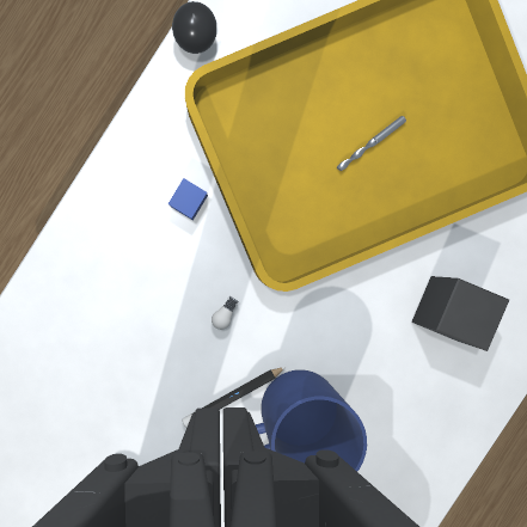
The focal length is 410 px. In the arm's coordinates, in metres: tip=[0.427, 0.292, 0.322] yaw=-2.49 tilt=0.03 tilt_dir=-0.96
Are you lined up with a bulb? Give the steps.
Bulb: at (224, 314)
Spot straight below the gripper: (219, 312)
Gap right in the image: about 0.004 m
Gap up in the image: about -0.002 m
Image right, in the arm's axes = (cos(yaw), sin(yaw)) = (cos(-2.49), sin(-2.49)) = (-0.795, -0.606)
Image up, in the arm's axes = (-sin(yaw), cos(yaw)) = (0.606, -0.795)
Move = gap right * image right + gap up * image up = 0.004 * (-0.795, -0.606) + (-0.002) * (0.606, -0.795) = (-0.004, -0.001) m
Target = tip + move = (0.427, 0.292) + (-0.004, -0.001) = (0.423, 0.291) m
Length of the move = sqrt((-0.004)^2 + (-0.001)^2) = 0.004 m
Lined up (within 0.02 m)? 0.004 < 0.02, so yes
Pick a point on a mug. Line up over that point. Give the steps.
Mug: at (311, 420)
Spot straight below the gripper: (219, 312)
Gap right in the image: about 0.092 m
Gap up in the image: about -0.113 m
Image right, in the arm's axes = (cos(yaw), sin(yaw)) = (cos(-2.49), sin(-2.49)) = (-0.795, -0.606)
Image up, in the arm's axes = (-sin(yaw), cos(yaw)) = (0.606, -0.795)
Move = gap right * image right + gap up * image up = 0.092 * (-0.795, -0.606) + (-0.113) * (0.606, -0.795) = (-0.142, 0.034) m
Target = tip + move = (0.427, 0.292) + (-0.142, 0.034) = (0.285, 0.326) m
Length of the move = sqrt((-0.142)^2 + 0.034^2) = 0.146 m
Lined up before the move (within 0.02 m)? 0.146 >= 0.02, so no
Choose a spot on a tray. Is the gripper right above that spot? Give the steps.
Tray: at (348, 97)
Spot straight below the gripper: (219, 312)
Gap right in the image: about 0.133 m
Gap up in the image: about 0.213 m
Image right, in the arm's axes = (cos(yaw), sin(yaw)) = (cos(-2.49), sin(-2.49)) = (-0.795, -0.606)
Image up, in the arm's axes = (-sin(yaw), cos(yaw)) = (0.606, -0.795)
Move = gap right * image right + gap up * image up = 0.133 * (-0.795, -0.606) + 0.213 * (0.606, -0.795) = (0.023, -0.250) m
Target = tip + move = (0.427, 0.292) + (0.023, -0.250) = (0.450, 0.042) m
Length of the move = sqrt(0.023^2 + (-0.250)^2) = 0.251 m
Lined up (within 0.02 m)? 0.251 >= 0.02, so no
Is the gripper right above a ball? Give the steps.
Ball: at (194, 28)
Spot straight below the gripper: (219, 312)
Gap right in the image: about -0.020 m
Gap up in the image: about 0.263 m
Image right, in the arm's axes = (cos(yaw), sin(yaw)) = (cos(-2.49), sin(-2.49)) = (-0.795, -0.606)
Image up, in the arm's axes = (-sin(yaw), cos(yaw)) = (0.606, -0.795)
Move = gap right * image right + gap up * image up = -0.020 * (-0.795, -0.606) + 0.263 * (0.606, -0.795) = (0.175, -0.197) m
Target = tip + move = (0.427, 0.292) + (0.175, -0.197) = (0.602, 0.095) m
Length of the move = sqrt(0.175^2 + (-0.197)^2) = 0.264 m
Lined up (within 0.02 m)? 0.264 >= 0.02, so no
